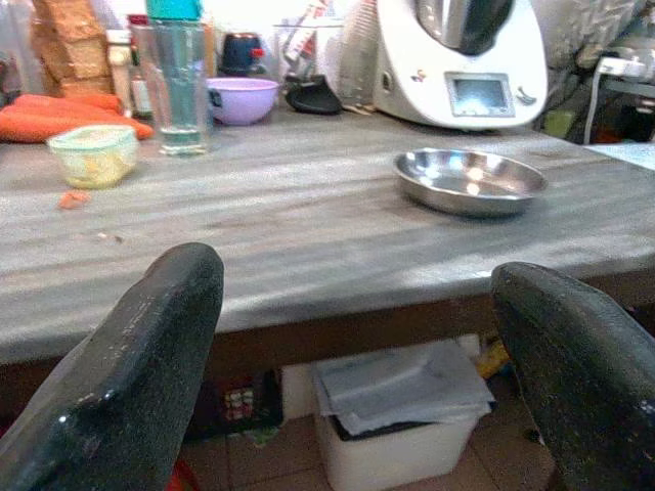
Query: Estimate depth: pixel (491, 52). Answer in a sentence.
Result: The depth is 72.8 cm.
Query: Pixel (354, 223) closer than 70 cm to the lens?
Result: yes
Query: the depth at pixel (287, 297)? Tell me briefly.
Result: Maybe 27.1 cm.
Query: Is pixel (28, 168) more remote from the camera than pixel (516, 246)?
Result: yes
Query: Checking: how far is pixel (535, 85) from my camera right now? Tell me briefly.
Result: Depth: 72.3 cm.
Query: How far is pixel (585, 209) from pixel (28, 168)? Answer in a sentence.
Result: It comes to 61.8 cm.
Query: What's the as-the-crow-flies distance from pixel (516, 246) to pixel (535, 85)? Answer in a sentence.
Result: It's about 51.2 cm.
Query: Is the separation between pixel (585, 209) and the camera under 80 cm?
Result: yes
